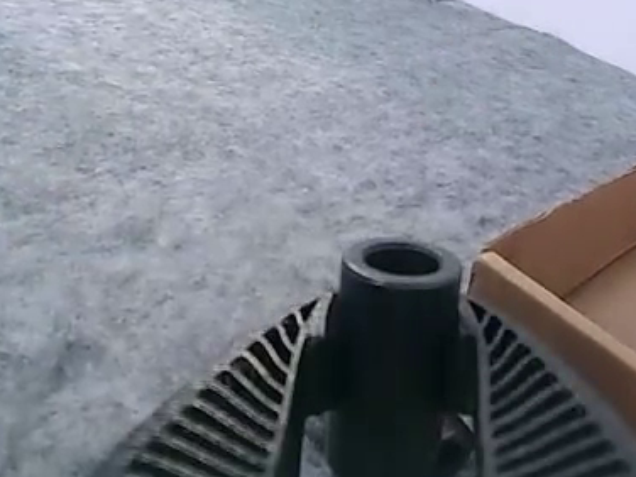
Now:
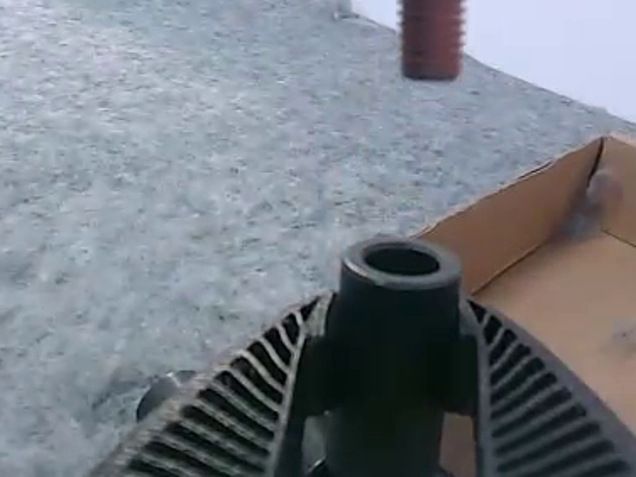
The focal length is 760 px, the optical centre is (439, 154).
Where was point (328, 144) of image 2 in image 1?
[429, 126]
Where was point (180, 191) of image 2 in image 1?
[287, 166]
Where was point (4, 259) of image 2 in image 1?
[126, 223]
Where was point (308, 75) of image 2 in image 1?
[406, 56]
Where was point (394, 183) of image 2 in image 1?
[496, 168]
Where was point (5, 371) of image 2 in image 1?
[131, 330]
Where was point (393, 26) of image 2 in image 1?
[488, 9]
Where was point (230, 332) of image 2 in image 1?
hidden
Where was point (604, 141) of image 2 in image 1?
out of view
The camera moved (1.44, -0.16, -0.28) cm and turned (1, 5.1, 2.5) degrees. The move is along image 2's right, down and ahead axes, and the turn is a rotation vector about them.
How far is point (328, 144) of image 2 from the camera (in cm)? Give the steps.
Same point in image 1: (429, 126)
Lens distortion: small
With the camera's turn undone = (429, 126) rotated by (-1, -5.1, -2.5) degrees = (360, 141)
Parallax in x = 360 - 328 = 32 px
Pixels from centre = 360 - 439 = -79 px
Depth = (focal length * move right - pixels from centre * move ahead) / parallax = (760 * 1.44 - (-79) * (-0.28)) / 32 = (1094.4 - 22.12) / 32 = 1072.28 / 32 = 33.5 cm
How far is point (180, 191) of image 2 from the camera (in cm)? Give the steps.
Same point in image 1: (287, 166)
Lens distortion: small
With the camera's turn undone = (287, 166) rotated by (-1, -5.1, -2.5) degrees = (216, 188)
Parallax in x = 216 - 180 = 36 px
Pixels from centre = 216 - 439 = -223 px
Depth = (focal length * move right - pixels from centre * move ahead) / parallax = (760 * 1.44 - (-223) * (-0.28)) / 36 = (1094.4 - 62.44) / 36 = 1031.96 / 36 = 28.7 cm
